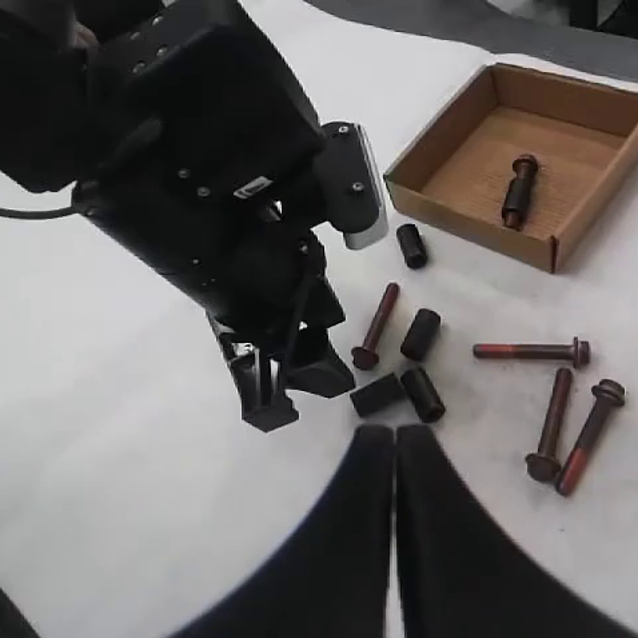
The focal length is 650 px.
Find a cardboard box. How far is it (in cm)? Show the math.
Pixel: (467, 222)
Edge pixels: (435, 118), (617, 192)
Span in the image = sqrt((617 - 435)**2 + (192 - 118)**2) = 196 px
Physical span ~ 15.6 cm
Distance = focal length * physical span / span in the image = 650 * 15.6 / 196 = 51.7 cm
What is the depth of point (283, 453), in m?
0.425
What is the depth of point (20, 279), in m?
0.589
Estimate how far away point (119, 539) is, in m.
0.415
